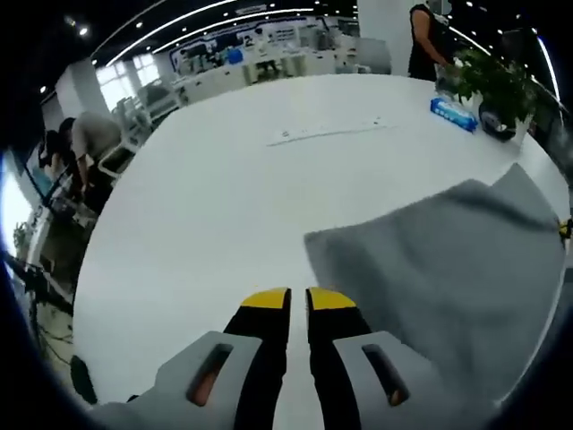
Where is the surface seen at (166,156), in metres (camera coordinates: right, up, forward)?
(-0.333, 0.136, 0.400)

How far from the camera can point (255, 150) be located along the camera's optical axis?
1.107 feet

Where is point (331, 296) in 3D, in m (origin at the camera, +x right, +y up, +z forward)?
(0.021, -0.049, 0.096)

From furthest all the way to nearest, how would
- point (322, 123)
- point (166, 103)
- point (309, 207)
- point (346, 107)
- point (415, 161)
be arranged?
point (166, 103) → point (346, 107) → point (322, 123) → point (415, 161) → point (309, 207)

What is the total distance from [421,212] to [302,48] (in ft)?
10.457

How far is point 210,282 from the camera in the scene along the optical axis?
0.183m

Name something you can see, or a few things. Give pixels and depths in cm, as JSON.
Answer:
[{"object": "white table", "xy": [224, 188], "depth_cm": 27.9}]

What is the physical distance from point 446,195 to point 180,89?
2622mm

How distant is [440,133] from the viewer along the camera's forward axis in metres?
0.339

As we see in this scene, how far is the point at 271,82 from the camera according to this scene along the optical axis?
716 millimetres

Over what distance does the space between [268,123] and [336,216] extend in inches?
11.96

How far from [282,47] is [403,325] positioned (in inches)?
131.79

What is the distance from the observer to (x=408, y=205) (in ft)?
0.699

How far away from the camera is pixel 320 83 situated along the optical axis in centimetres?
62.0

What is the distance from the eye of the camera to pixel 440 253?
0.165 m

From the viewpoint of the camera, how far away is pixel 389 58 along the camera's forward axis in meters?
1.550

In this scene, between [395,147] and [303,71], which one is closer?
[395,147]

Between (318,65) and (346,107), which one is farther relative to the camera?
(318,65)
